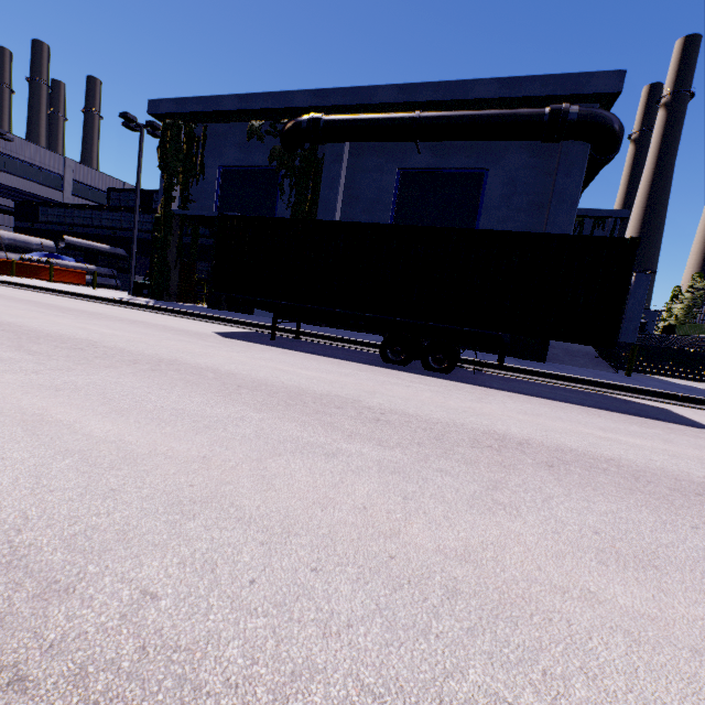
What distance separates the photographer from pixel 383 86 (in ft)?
49.3

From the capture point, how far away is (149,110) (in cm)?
1903

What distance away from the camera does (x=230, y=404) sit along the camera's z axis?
389 cm

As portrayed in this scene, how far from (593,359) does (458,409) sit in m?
14.5

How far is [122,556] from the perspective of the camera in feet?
5.07

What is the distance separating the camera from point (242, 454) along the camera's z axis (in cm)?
271

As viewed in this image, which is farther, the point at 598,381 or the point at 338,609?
the point at 598,381

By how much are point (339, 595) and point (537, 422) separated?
4.54 m

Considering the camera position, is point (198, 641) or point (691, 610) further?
point (691, 610)

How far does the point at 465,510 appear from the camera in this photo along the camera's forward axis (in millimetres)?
2355

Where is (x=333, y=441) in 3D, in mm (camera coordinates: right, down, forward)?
(-178, 819, 3256)

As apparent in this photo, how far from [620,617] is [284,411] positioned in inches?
122

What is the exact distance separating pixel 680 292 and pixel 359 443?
10726 cm

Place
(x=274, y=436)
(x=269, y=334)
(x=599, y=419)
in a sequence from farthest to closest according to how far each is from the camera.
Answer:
(x=269, y=334) → (x=599, y=419) → (x=274, y=436)

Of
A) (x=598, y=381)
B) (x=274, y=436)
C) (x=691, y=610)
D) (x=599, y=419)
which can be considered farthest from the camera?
(x=598, y=381)

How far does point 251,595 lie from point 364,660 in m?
0.50

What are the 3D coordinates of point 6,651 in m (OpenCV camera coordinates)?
(-1.08, 0.93, 1.10)

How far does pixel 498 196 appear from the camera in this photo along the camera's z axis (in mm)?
14914

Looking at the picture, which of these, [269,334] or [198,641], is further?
[269,334]

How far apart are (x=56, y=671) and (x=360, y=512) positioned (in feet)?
4.72

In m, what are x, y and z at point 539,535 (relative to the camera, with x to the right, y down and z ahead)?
(1.15, 1.13, 2.18)

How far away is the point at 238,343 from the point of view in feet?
29.7

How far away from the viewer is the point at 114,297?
16.1 m
